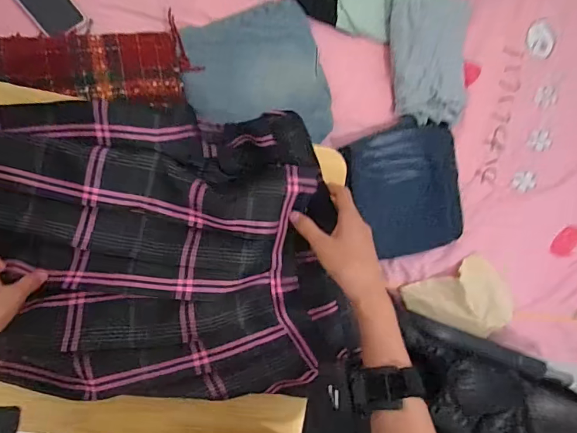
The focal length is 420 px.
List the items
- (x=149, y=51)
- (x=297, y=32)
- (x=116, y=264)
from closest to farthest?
(x=116, y=264), (x=149, y=51), (x=297, y=32)

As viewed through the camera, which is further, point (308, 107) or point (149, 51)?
point (308, 107)

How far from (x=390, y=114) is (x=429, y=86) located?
88mm

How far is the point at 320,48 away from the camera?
838 mm

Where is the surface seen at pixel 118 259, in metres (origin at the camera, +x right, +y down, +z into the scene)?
(-0.195, 0.049, 0.462)

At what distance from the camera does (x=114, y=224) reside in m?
0.461

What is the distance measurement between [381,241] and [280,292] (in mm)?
422

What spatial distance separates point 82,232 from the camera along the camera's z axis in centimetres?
45.5

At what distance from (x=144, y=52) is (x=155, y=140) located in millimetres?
343

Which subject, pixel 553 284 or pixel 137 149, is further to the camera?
pixel 553 284

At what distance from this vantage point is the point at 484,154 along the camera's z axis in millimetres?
925

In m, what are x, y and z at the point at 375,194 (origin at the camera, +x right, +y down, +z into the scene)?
(0.165, -0.040, 0.821)

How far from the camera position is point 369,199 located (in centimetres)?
82.1

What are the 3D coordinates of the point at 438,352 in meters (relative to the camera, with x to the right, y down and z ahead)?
(0.255, 0.234, 0.716)

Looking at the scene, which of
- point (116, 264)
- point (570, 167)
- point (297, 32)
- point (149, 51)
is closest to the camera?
point (116, 264)

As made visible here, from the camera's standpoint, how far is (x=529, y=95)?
0.950m

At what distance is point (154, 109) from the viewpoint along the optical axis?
2.416 ft

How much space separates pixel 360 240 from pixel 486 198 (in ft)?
2.014

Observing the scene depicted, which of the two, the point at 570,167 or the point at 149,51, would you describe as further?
the point at 570,167

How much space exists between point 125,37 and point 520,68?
0.809m

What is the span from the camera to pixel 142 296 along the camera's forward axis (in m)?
0.453

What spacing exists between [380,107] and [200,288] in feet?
1.880

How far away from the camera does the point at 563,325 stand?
992mm
